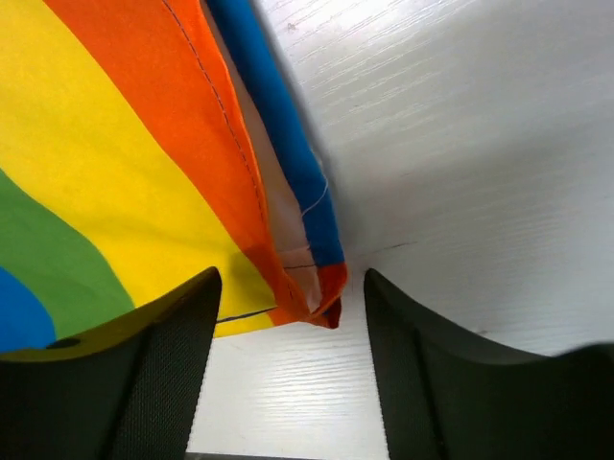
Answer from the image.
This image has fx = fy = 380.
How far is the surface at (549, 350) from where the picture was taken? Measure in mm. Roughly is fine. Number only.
147
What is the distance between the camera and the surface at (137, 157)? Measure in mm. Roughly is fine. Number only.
144
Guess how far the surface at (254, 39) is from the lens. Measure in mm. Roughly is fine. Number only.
110
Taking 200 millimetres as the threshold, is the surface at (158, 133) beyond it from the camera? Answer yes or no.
No
